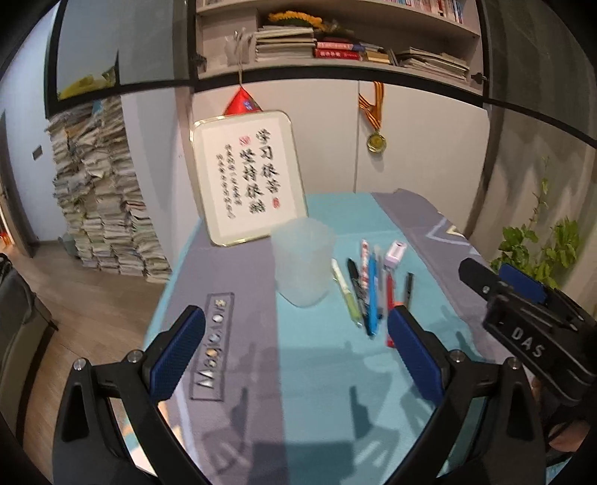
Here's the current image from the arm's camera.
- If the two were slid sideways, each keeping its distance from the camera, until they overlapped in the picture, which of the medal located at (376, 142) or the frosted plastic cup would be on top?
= the frosted plastic cup
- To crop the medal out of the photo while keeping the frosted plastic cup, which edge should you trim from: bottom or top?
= top
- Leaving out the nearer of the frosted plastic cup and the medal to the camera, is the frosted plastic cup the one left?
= no
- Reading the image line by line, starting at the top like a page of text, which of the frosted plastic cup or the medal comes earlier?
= the medal
